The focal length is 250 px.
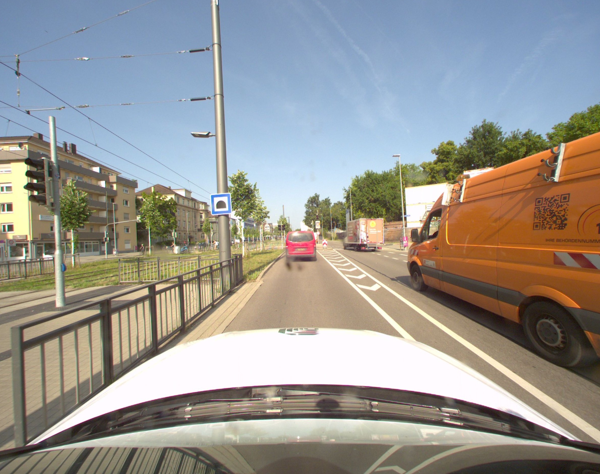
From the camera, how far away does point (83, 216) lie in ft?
55.3

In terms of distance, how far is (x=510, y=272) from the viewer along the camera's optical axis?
136 inches

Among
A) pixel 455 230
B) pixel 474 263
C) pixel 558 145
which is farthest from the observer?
pixel 455 230

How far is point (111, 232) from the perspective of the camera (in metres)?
47.5

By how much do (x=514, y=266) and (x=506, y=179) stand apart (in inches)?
49.6

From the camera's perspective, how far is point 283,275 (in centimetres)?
956

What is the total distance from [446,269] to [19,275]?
20197mm

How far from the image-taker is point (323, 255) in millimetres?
18942

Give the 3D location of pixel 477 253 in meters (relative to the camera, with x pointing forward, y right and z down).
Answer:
(4.12, 2.92, 0.27)

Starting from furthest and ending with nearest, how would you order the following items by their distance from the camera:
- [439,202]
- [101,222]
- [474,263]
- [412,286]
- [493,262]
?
[101,222] > [412,286] > [439,202] > [474,263] > [493,262]

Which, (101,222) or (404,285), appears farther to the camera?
(101,222)

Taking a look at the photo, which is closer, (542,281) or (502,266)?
(542,281)

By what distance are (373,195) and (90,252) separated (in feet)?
182

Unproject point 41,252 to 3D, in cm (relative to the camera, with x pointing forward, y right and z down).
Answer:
(3561, -3839, 228)

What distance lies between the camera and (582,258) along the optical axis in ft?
8.39

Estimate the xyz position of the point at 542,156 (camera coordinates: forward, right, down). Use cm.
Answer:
(314, 303, -100)

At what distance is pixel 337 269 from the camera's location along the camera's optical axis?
35.8ft

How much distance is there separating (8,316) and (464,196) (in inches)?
376

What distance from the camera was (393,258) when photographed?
15.3 m

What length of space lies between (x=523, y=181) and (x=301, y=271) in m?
8.20

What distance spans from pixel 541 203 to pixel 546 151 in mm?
669

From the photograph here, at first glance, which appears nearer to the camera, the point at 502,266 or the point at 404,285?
the point at 502,266

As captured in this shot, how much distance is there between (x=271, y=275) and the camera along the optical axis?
9.76m
